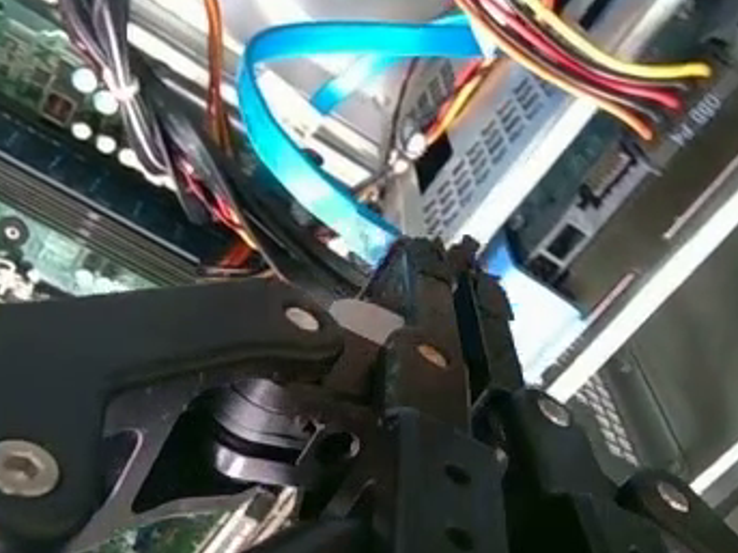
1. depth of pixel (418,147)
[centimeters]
25.2 centimeters.
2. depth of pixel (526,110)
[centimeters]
20.4 centimeters.
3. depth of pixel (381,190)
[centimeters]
27.3 centimeters.
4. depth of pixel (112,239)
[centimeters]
32.4 centimeters.
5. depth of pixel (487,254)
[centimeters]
19.5 centimeters.
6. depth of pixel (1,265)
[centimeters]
33.1 centimeters.
